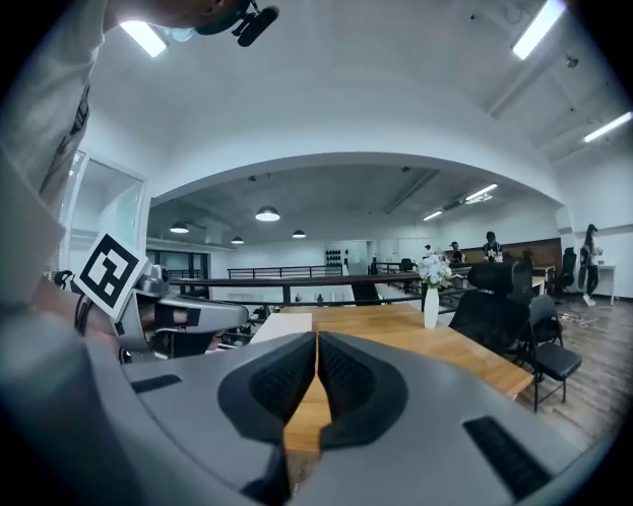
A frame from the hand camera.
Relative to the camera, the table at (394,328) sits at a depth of 70.1 centimeters.
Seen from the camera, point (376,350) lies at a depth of 7.2 centimeters.
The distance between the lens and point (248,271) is 685.8 centimeters.
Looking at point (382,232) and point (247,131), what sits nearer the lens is point (247,131).
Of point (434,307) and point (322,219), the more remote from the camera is point (322,219).
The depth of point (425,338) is 55.0 centimeters.
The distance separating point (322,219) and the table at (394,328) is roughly 585.1 centimeters.
